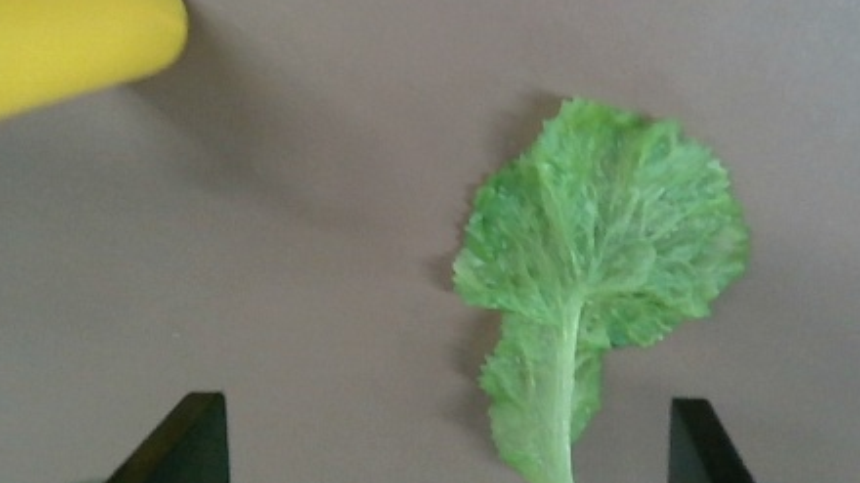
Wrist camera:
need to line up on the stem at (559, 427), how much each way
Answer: 34 mm right; 74 mm down.
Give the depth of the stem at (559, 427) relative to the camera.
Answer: Approx. 309 mm.
